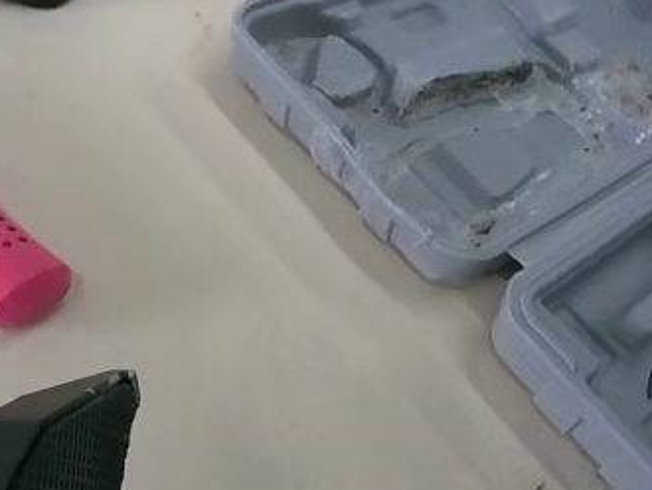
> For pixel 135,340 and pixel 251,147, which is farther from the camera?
pixel 251,147
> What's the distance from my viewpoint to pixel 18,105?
24.5cm
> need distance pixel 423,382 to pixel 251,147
9.5cm
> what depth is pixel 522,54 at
28.5cm
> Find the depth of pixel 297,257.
22.7cm
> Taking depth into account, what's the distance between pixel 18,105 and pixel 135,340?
9.2cm
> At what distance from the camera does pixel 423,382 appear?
20.8cm
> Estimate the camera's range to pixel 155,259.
21.7cm
